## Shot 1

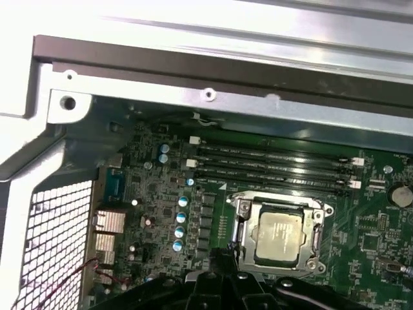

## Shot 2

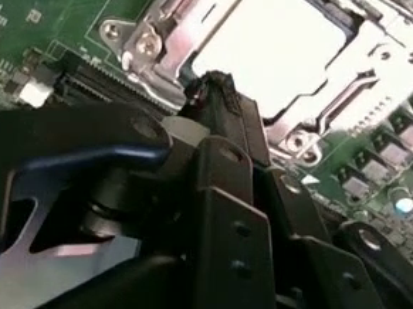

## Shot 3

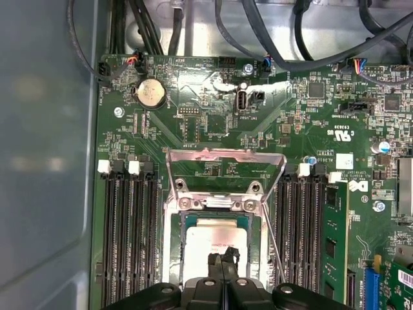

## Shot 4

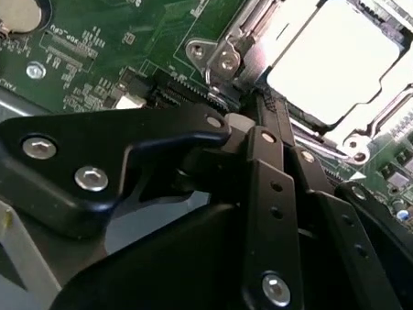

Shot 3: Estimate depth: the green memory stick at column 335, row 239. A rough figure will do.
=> 17 cm
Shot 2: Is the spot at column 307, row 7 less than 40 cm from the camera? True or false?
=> True
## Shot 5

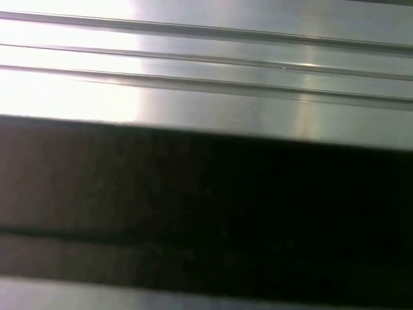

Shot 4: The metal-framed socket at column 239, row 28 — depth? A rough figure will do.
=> 14 cm
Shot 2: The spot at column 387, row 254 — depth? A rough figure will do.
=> 12 cm
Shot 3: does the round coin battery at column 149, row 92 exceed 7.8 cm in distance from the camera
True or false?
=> True
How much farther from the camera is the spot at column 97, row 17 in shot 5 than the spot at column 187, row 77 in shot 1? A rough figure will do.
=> 9 cm
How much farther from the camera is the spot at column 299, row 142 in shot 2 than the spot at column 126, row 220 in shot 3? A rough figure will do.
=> 4 cm
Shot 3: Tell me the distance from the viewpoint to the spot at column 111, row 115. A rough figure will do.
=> 19 cm
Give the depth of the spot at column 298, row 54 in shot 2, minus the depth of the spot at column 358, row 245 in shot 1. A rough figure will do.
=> -5 cm
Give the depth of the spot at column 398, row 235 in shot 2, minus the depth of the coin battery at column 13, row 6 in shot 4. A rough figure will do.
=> 12 cm
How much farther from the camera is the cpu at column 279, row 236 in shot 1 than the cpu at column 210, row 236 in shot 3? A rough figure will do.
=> 6 cm
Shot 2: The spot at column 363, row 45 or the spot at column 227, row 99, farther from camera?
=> The spot at column 363, row 45
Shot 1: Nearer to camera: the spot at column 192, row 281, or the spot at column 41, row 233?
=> The spot at column 192, row 281
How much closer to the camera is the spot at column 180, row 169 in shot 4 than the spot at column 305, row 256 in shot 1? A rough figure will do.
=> 13 cm
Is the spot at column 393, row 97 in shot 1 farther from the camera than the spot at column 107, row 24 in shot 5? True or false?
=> False
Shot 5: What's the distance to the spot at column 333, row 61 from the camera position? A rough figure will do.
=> 19 cm
